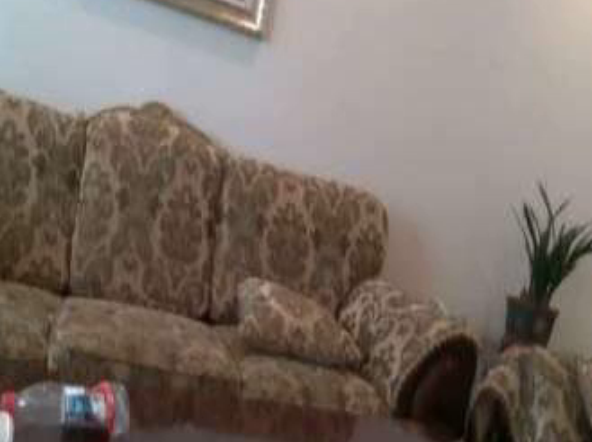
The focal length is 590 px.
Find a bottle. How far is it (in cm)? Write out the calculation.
Pixel: (99, 406)
Endpoints: (3, 394), (128, 410)
Span in pixels = sqrt((128 - 3)**2 + (410 - 394)**2) = 126 px
Actual span ~ 22.0 cm
Distance from the camera = focal length * actual span / span in pixels = 590 * 22.0 / 126 = 103.0 cm
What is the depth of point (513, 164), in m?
3.201
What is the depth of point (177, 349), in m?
1.880
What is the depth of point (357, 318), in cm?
246.8
